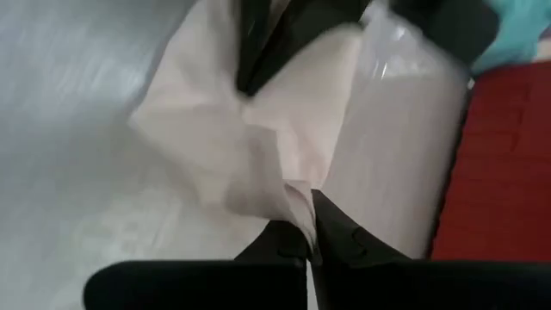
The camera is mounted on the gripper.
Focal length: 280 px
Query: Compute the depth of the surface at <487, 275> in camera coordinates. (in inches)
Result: 1.3 inches.
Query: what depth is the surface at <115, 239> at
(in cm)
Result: 15.0 centimeters.
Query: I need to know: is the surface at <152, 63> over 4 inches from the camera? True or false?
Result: True.
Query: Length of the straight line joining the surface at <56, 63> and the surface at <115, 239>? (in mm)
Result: 92 millimeters.
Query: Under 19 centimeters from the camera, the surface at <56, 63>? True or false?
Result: True.
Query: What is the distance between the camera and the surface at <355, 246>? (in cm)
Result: 6.3 centimeters.
